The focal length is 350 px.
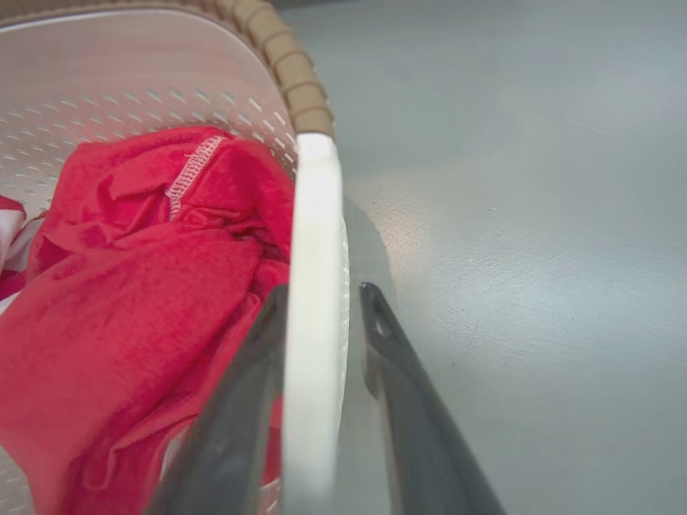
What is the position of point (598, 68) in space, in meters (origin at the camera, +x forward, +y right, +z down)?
(0.216, 0.160, -0.119)

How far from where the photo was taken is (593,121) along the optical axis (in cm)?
21.5

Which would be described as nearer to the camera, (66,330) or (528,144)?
(66,330)

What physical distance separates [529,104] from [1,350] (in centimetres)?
31.0

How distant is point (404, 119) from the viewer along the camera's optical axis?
0.766ft

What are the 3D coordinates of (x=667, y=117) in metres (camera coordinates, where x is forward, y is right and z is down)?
(0.207, 0.196, -0.085)

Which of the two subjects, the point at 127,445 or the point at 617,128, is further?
the point at 617,128

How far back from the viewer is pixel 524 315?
210 millimetres

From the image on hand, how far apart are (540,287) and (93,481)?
0.251 m

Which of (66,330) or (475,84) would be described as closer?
(66,330)

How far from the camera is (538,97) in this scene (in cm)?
22.2

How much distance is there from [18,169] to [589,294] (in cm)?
34.6

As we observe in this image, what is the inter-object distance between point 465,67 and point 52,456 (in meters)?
0.306

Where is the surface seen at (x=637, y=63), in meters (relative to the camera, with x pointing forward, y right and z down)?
(0.212, 0.183, -0.121)

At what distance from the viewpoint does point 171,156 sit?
166 mm

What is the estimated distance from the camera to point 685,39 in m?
0.208

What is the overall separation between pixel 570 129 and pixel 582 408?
166 millimetres

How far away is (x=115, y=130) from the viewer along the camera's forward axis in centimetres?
18.1

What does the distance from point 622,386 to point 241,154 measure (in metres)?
0.241

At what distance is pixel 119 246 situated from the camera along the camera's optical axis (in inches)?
6.23

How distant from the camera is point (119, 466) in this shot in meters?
0.150
